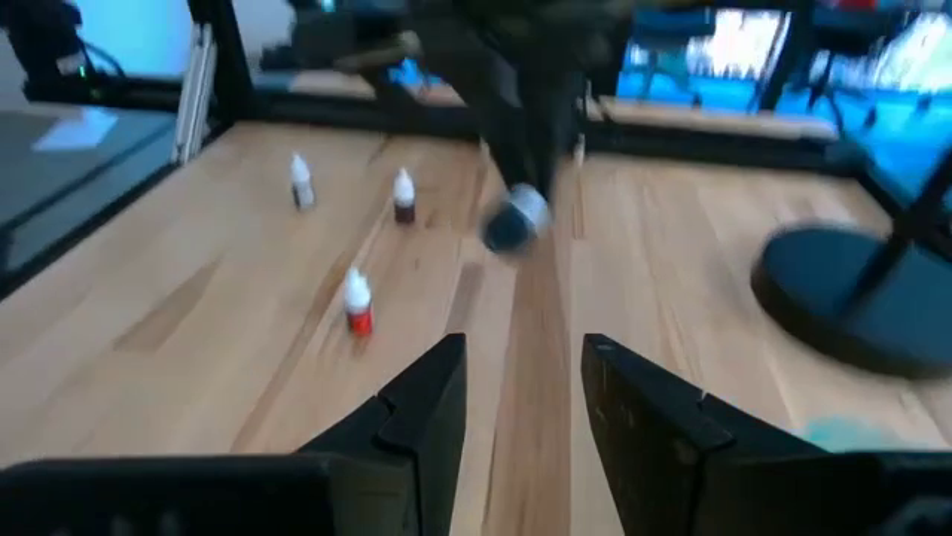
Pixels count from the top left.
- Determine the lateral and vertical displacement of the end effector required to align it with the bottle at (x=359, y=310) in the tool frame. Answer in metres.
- left by 0.093 m, then down by 0.081 m
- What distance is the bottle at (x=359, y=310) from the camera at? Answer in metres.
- 0.317 m
